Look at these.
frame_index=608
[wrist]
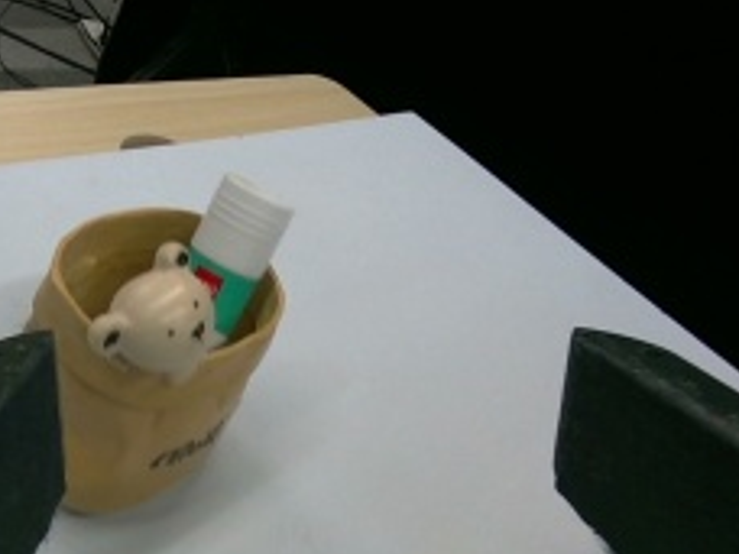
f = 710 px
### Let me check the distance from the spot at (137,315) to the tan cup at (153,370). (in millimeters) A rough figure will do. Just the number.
19

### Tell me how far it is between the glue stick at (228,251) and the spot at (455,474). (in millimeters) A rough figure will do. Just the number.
164

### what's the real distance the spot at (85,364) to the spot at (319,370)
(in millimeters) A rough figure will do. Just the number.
153

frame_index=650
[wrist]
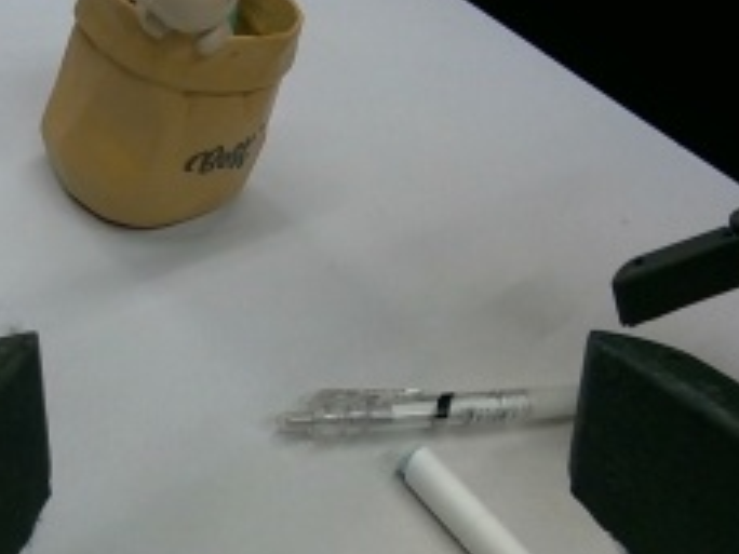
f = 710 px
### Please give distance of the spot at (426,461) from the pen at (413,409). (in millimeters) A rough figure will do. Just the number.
25

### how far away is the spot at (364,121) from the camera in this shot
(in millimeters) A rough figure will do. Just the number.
393

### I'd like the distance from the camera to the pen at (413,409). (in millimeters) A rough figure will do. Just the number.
238

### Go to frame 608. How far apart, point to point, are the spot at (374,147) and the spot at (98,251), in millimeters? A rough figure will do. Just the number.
335

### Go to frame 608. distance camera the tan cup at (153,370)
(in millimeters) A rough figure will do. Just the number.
180

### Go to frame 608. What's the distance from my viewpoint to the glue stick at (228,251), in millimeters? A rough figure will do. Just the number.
214

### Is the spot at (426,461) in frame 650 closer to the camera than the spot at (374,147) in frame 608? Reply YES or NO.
YES

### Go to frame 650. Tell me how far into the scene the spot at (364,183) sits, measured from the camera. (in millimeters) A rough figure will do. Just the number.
346

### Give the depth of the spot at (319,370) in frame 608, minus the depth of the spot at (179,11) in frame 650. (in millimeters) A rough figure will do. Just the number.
130

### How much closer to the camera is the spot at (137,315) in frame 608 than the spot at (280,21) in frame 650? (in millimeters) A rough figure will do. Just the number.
95

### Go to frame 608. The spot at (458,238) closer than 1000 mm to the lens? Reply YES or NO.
YES

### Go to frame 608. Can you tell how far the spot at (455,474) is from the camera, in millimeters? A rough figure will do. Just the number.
318

